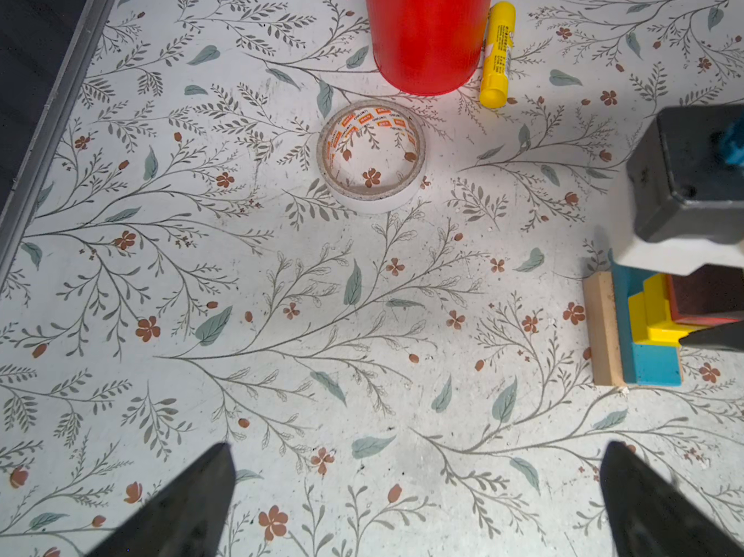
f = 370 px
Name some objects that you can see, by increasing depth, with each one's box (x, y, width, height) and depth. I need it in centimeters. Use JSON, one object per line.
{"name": "yellow block", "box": [628, 292, 51, 56], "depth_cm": 23.4}
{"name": "blue block", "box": [608, 252, 73, 135], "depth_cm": 23.7}
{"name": "wooden block", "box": [584, 272, 42, 114], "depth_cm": 25.5}
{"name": "yellow glue stick", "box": [479, 2, 37, 107], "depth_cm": 32.8}
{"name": "clear tape roll", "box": [317, 100, 109, 114], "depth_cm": 33.3}

